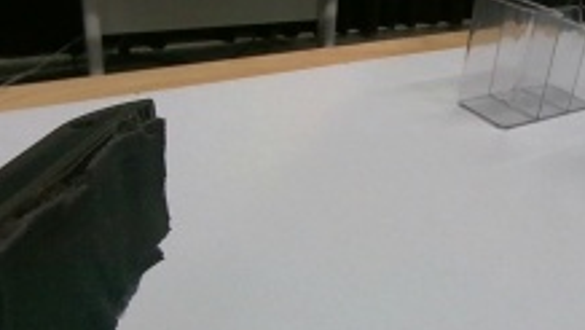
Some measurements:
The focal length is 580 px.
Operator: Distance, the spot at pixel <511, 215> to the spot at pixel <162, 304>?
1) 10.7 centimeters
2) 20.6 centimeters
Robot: 2) 20.6 centimeters
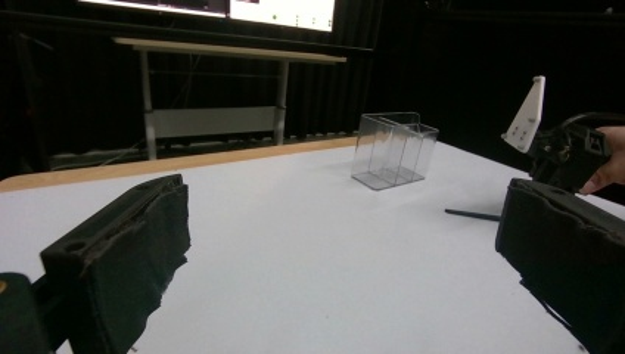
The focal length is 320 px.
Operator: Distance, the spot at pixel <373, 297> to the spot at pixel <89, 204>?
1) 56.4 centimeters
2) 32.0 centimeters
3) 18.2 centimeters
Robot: 2) 32.0 centimeters
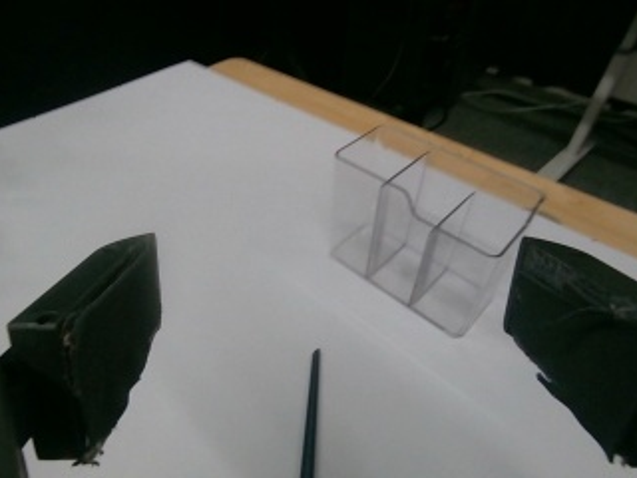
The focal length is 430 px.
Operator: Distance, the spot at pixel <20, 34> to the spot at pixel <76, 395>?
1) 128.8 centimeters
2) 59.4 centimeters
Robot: 1) 128.8 centimeters
